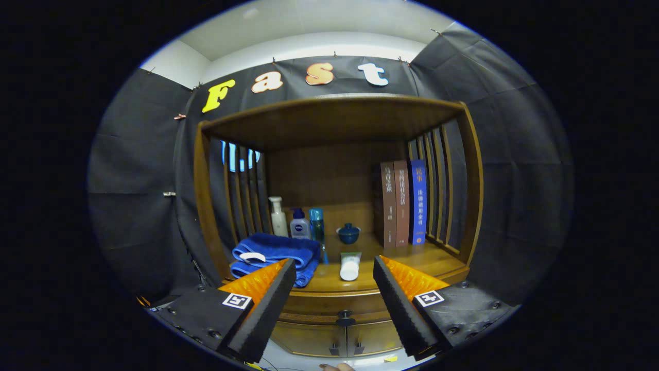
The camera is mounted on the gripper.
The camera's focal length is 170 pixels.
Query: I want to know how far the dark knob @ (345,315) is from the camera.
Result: around 24.0 centimeters
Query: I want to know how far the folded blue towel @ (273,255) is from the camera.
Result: around 31.8 centimeters
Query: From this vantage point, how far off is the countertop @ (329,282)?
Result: around 29.0 centimeters
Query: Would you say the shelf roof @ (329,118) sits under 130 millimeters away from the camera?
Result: no
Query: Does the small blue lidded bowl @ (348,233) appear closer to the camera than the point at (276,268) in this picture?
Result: no
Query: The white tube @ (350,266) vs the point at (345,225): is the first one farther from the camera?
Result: no
